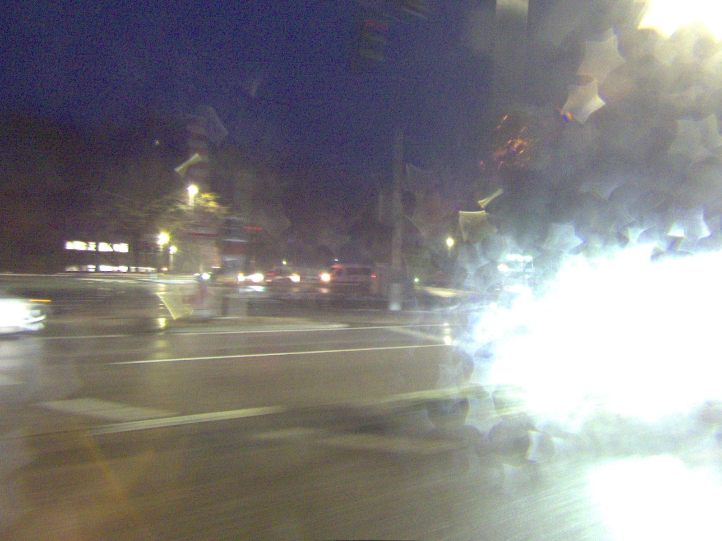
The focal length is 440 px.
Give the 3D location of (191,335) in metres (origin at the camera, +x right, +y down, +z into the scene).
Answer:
(-4.61, 1.69, 12.19)

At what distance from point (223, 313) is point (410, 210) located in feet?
33.6

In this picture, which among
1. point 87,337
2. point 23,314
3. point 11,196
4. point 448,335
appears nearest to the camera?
point 448,335

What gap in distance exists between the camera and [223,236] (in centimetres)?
1246

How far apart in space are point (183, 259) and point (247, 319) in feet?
7.83

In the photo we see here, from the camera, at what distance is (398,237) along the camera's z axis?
2001 centimetres

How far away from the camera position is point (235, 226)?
40.5 feet

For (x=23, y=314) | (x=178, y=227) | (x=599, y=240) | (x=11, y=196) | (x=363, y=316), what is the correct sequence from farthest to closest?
(x=11, y=196), (x=599, y=240), (x=363, y=316), (x=178, y=227), (x=23, y=314)

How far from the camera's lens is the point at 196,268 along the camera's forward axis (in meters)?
12.4

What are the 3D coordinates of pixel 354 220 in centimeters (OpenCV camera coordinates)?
(-82, -658, 6058)

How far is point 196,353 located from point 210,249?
2.75 m

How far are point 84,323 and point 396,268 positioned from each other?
12440 millimetres

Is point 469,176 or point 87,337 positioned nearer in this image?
point 469,176

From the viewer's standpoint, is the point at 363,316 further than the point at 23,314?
Yes

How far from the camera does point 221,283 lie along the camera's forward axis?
12504mm

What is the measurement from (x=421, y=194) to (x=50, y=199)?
39.6 meters

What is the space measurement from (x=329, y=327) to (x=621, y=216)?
231ft

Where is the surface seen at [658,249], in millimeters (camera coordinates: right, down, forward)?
(33854, -2230, 49827)

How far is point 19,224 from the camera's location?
41.8 metres

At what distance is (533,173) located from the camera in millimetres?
4856

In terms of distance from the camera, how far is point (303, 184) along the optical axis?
182 feet

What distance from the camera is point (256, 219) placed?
1244cm

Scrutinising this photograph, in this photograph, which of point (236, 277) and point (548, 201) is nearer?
point (236, 277)
